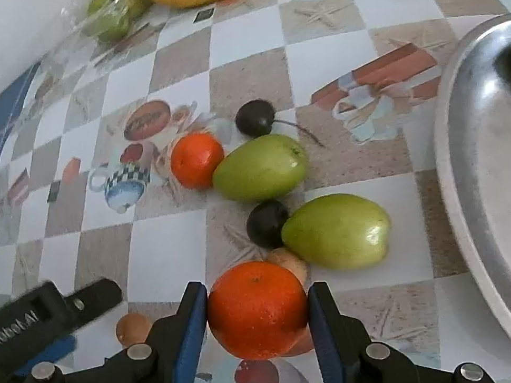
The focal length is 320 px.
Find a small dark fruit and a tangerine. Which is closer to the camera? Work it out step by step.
Small dark fruit: at (265, 223), depth ~ 17.4 cm
Tangerine: at (256, 311), depth ~ 10.5 cm
Depths: 10.5 < 17.4
Answer: tangerine
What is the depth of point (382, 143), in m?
0.18
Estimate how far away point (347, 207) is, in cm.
14.6
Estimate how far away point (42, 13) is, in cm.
39.7
